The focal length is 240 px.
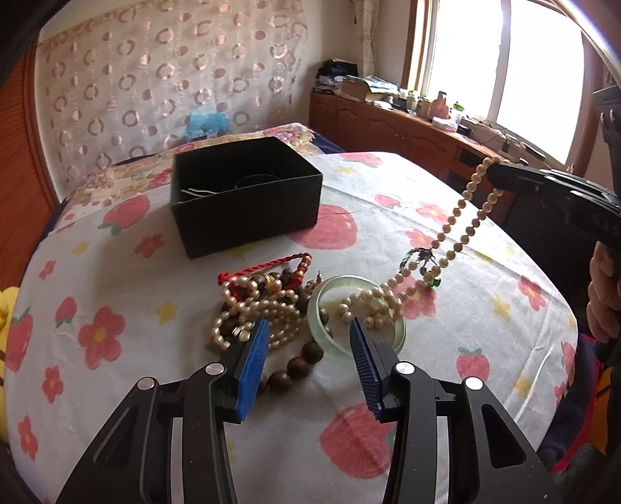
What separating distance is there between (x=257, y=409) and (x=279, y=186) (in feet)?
0.525

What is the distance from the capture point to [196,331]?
14.7 centimetres

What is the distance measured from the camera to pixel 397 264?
20.7 cm

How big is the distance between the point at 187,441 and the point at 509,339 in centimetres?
24.3

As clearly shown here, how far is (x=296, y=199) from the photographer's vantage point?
0.657 feet

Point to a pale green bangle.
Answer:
(315,318)

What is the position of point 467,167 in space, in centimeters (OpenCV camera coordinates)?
(83.1, -50.9, 99.1)

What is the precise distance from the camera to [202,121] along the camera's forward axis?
1.565 meters

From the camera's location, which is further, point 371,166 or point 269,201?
point 371,166

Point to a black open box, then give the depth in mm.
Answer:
[245,194], 173 mm

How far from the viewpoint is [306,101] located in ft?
6.182

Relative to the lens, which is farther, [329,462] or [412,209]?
[412,209]

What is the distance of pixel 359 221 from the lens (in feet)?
0.814

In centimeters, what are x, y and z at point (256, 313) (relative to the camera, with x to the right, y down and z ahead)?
(-3.4, 3.2, 14.6)

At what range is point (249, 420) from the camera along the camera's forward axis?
11.1 centimetres

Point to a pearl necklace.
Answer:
(451, 220)

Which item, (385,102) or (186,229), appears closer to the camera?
(186,229)

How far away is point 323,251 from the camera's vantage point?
0.696ft

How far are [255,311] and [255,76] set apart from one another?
2.136 meters

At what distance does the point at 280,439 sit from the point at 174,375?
77mm

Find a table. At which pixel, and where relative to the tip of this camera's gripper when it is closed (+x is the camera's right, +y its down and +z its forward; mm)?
(485,322), offset (158, 18, 37)
